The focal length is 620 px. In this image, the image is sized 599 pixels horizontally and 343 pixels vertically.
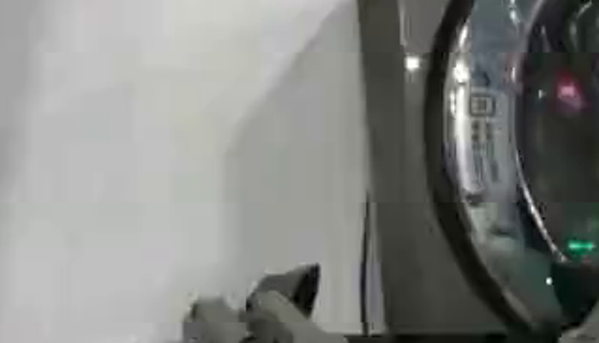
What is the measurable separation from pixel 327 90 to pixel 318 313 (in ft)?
1.630

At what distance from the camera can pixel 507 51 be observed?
1.881 feet

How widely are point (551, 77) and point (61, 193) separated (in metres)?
1.182

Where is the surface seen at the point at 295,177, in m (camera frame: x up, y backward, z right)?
(-0.011, -1.414, -0.002)

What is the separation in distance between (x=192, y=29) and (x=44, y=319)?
0.715 m

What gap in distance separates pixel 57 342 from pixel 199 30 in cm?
75.0

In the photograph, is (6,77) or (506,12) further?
(6,77)

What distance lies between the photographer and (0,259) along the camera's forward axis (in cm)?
150.3

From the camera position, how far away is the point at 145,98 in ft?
4.800

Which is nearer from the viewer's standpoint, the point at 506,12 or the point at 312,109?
the point at 506,12

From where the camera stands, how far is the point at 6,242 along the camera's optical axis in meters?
1.502

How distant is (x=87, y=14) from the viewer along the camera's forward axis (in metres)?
1.484

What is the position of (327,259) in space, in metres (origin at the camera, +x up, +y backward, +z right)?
(-0.194, -1.402, 0.068)

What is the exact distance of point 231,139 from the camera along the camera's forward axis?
1.436 metres

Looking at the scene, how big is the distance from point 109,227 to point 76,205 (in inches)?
3.55

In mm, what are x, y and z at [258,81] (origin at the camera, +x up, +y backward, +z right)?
(205, -1429, -87)

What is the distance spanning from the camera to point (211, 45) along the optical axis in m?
1.445

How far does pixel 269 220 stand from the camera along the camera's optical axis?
1.421m

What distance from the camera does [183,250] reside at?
1.448m

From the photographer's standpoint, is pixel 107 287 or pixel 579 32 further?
pixel 107 287

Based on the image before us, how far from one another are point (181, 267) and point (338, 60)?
22.66 inches
